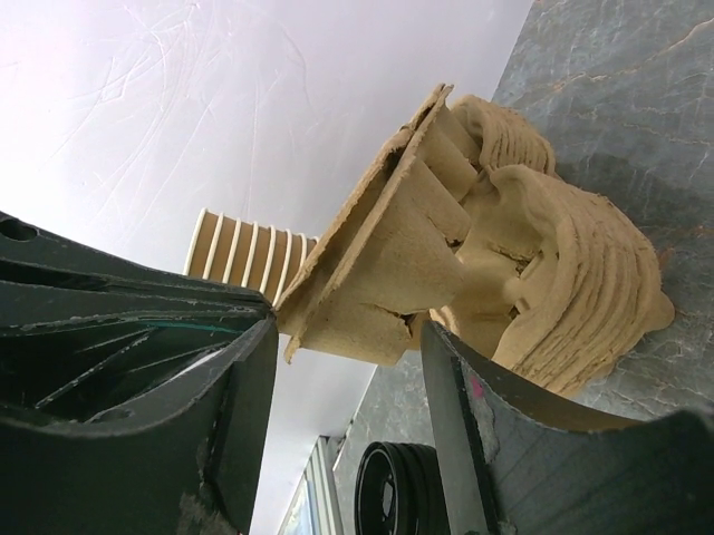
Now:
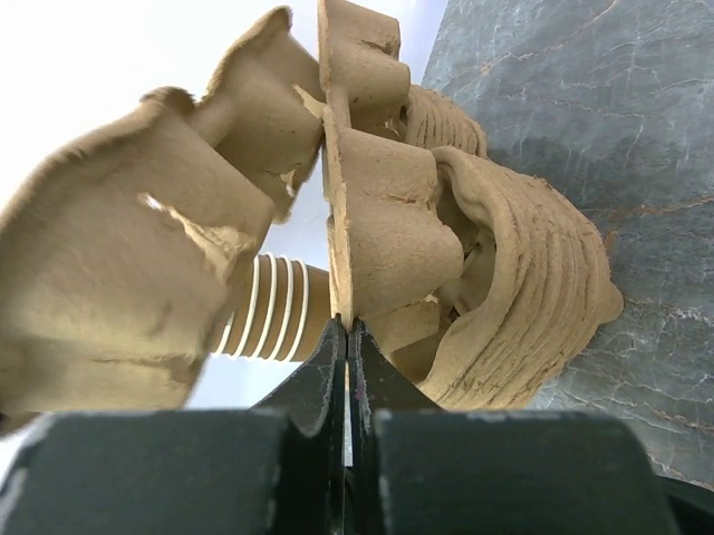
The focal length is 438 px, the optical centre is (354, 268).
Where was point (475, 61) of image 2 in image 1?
[549, 78]
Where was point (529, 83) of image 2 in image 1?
[600, 103]
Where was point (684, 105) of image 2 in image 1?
out of view
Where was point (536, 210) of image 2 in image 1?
[596, 225]
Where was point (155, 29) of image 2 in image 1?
[254, 40]
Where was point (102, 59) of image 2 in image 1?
[207, 66]
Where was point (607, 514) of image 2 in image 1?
on the gripper
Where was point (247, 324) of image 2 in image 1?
hidden
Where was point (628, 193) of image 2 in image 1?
[687, 214]
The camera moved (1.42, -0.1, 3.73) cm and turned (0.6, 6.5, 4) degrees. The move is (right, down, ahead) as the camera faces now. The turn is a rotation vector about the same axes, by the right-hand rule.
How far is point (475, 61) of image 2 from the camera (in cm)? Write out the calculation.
Same point in image 1: (549, 78)
Lens distortion: small
With the camera's turn undone = (549, 78) rotated by (-0.6, -6.5, -4) degrees = (479, 80)
Disparity in y = 80 - 61 = 19 px
Pixels from centre = 80 - 268 = -188 px
Depth = (focal length · move down - pixels from centre · move ahead) / disparity = (438 · (-0.1) - (-188) · 3.73) / 19 = (-43.8 - (-701.24)) / 19 = 657.44 / 19 = 34.6 cm
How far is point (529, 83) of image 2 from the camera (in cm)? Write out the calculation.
Same point in image 1: (600, 103)
Lens distortion: small
With the camera's turn undone = (600, 103) rotated by (-0.6, -6.5, -4) degrees = (527, 103)
Disparity in y = 103 - 83 = 20 px
Pixels from centre = 103 - 268 = -165 px
Depth = (focal length · move down - pixels from centre · move ahead) / disparity = (438 · (-0.1) - (-165) · 3.73) / 20 = (-43.8 - (-615.45)) / 20 = 571.65 / 20 = 28.6 cm
